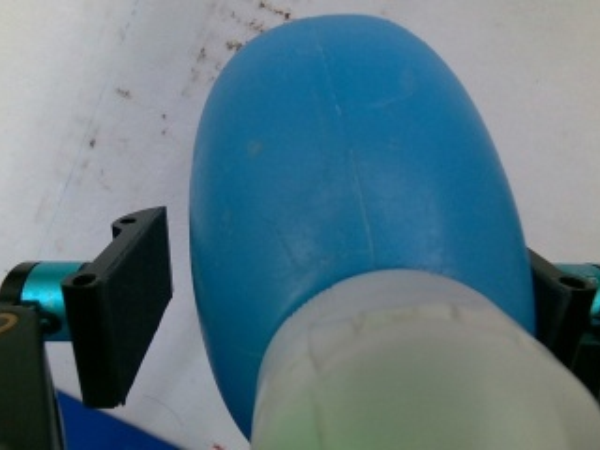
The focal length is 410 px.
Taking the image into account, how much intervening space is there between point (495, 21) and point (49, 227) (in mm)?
258

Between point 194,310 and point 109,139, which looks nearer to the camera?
point 109,139

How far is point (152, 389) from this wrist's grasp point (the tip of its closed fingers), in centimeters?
18.8

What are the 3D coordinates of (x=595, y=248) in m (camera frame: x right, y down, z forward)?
(0.164, 0.013, 0.238)

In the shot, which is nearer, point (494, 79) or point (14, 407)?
point (14, 407)

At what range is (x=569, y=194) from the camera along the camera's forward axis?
230 mm

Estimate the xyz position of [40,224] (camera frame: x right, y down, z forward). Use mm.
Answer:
(-146, -1, 218)

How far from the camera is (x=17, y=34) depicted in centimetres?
19.4

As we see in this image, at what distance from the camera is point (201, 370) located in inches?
9.66

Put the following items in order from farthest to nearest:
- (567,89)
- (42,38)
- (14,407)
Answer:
(567,89), (42,38), (14,407)

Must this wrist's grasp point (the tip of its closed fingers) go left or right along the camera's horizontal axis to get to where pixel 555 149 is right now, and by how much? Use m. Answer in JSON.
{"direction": "right", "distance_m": 0.133}

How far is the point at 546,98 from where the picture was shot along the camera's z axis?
0.710 feet

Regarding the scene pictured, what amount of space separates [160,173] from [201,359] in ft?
0.374

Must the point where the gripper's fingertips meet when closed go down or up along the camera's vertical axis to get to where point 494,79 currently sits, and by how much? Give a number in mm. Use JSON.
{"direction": "up", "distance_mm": 81}

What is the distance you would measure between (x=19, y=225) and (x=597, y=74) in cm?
31.7

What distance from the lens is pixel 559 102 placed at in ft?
0.713

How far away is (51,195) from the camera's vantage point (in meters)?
0.215

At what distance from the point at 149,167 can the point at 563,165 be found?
22.1cm

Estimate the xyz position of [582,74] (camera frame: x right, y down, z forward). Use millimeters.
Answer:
(141, -76, 214)

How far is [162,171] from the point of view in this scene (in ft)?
0.704

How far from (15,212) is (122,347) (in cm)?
19.0

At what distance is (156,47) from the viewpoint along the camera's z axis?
0.655 ft

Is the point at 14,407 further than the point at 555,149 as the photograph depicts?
No

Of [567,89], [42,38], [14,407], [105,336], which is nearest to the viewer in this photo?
[14,407]

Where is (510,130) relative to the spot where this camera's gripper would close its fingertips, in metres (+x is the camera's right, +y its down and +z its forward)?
(0.108, -0.057, 0.106)

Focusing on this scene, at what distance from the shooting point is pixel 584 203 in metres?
0.231

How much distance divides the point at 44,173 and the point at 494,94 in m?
0.241
